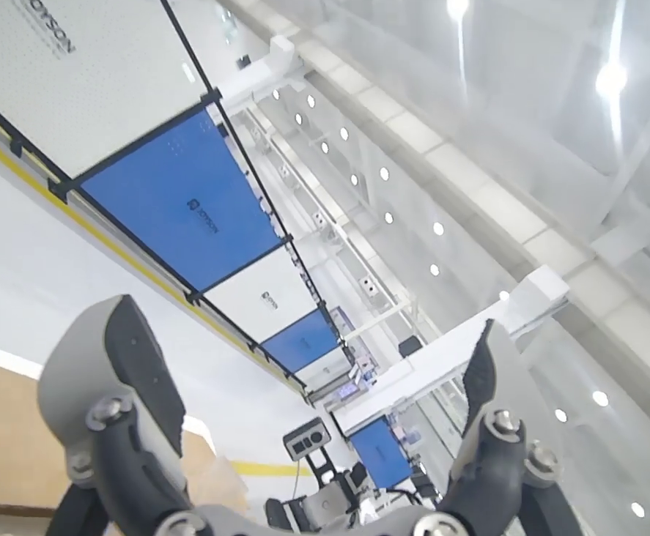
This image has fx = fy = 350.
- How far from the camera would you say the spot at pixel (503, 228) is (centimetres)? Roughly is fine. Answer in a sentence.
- Looking through the camera, the spot at pixel (503, 228) is about 530 cm away.
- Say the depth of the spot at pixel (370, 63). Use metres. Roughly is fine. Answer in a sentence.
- The spot at pixel (370, 63) is at a depth of 6.66 m.
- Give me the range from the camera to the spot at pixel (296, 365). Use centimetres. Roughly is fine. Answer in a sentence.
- The range from the camera to the spot at pixel (296, 365) is 486 cm.
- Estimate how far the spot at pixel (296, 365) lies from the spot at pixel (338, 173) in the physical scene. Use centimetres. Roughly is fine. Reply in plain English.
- Straight-line distance, the spot at pixel (338, 173) to the spot at pixel (296, 365): 487 cm.
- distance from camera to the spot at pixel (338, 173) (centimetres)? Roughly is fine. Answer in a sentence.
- The depth of the spot at pixel (338, 173) is 817 cm.
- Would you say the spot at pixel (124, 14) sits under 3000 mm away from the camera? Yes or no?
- Yes
